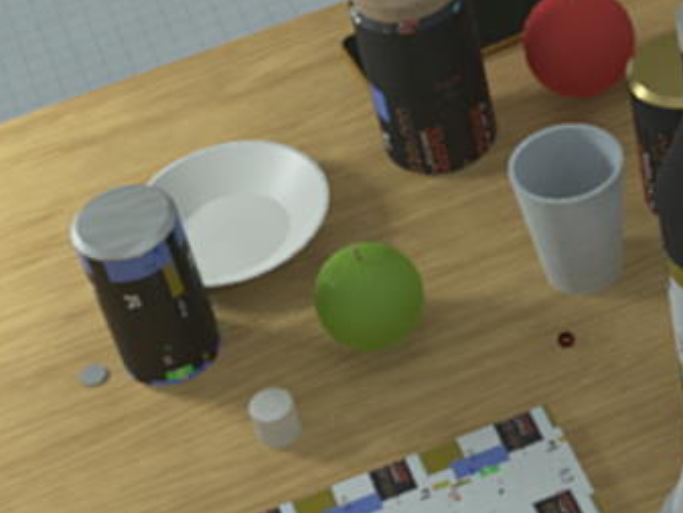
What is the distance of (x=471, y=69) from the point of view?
1.47m

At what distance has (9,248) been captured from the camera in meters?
1.55

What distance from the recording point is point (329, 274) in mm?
1382

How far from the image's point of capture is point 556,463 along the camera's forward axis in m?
1.30

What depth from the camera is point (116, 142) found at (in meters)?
1.61

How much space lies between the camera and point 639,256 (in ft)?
4.66

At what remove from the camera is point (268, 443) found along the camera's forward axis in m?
1.37

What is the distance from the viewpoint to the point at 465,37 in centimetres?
145.0

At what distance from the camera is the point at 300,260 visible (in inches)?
58.45
